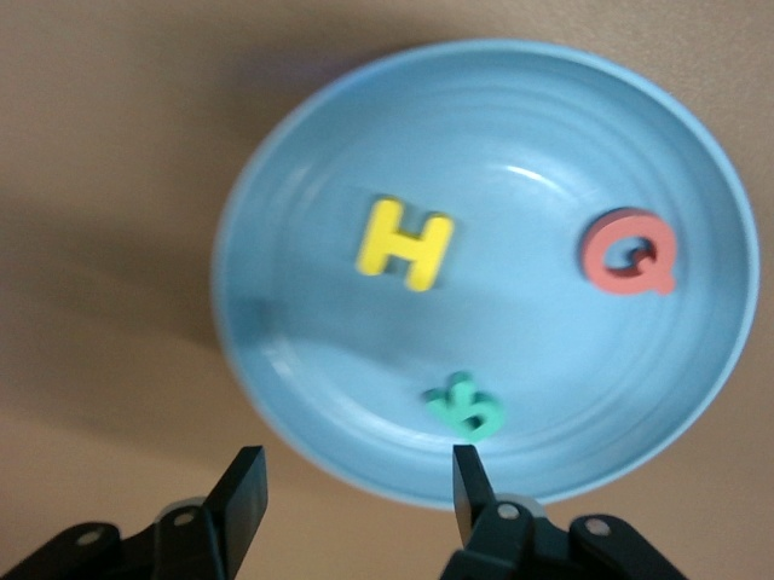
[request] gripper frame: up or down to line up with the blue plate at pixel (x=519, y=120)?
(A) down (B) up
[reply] B
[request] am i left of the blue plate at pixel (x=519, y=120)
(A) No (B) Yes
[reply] B
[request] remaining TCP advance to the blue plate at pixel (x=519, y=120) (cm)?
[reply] 1.0cm
